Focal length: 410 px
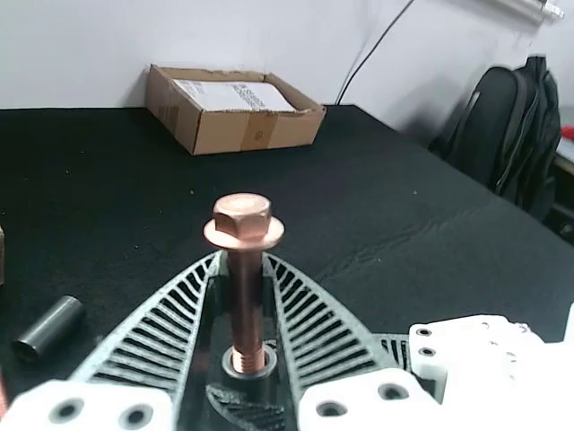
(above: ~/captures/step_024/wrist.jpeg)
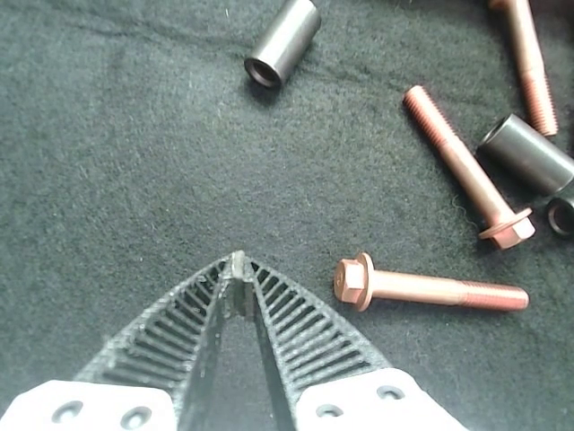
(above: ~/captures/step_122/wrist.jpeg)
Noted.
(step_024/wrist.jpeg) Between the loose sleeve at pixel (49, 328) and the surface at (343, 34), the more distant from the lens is the surface at (343, 34).
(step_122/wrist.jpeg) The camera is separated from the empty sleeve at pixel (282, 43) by 15.6cm.
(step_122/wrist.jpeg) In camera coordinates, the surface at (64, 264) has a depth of 14.6cm.
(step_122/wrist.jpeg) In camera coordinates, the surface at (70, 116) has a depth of 15.9cm.
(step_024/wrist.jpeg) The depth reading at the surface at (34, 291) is 31.4cm.
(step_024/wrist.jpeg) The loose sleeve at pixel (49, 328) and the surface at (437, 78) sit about 101.5cm from each other.
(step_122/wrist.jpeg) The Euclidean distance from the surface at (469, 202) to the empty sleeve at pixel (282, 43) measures 9.6cm.
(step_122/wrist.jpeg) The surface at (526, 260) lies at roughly 16.0cm from the camera.
